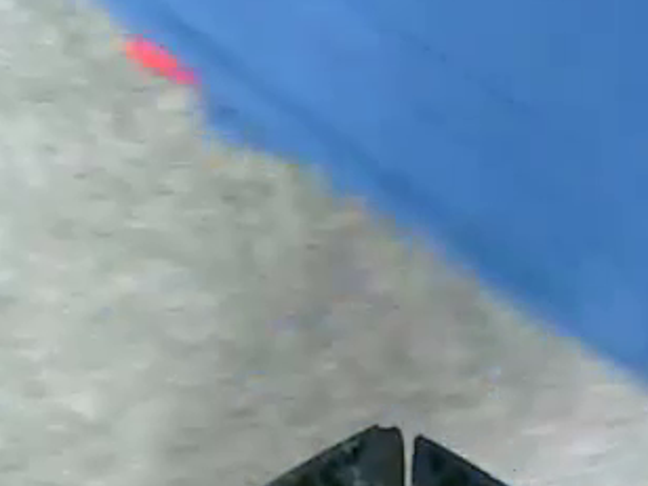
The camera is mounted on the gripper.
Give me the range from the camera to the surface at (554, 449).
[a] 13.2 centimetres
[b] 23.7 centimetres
b

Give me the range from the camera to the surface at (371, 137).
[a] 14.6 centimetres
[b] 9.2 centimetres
a

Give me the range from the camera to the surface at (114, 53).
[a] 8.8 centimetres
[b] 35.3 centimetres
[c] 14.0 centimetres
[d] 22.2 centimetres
d

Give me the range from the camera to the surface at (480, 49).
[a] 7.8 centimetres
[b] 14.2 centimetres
b

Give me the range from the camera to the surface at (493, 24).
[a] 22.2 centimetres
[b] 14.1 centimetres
b

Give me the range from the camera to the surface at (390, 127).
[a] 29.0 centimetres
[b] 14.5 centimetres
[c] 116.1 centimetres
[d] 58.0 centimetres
b

